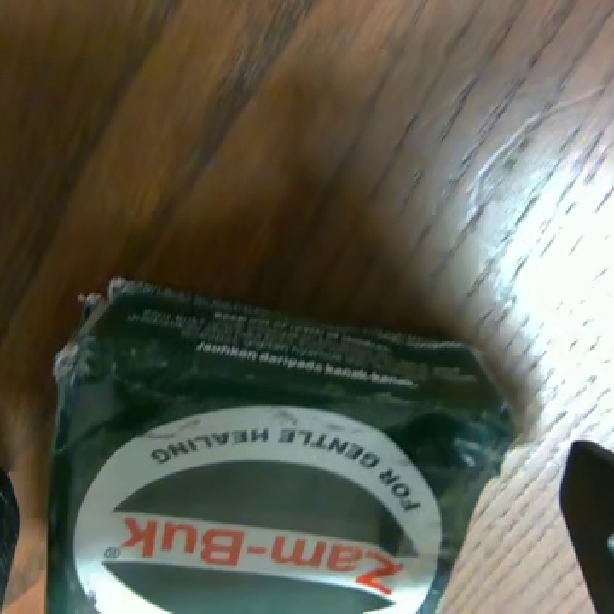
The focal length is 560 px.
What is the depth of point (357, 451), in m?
0.080
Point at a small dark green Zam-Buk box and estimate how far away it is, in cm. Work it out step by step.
Pixel: (265, 461)
Opposite edges: (52, 445), (498, 464)
Span in the image = sqrt((498 - 52)^2 + (464 - 445)^2) = 446 px
True span: about 6.5 cm
Distance from the camera = focal length * true span / span in the image = 560 * 6.5 / 446 = 8.2 cm
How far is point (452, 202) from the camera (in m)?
0.089
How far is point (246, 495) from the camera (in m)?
0.082
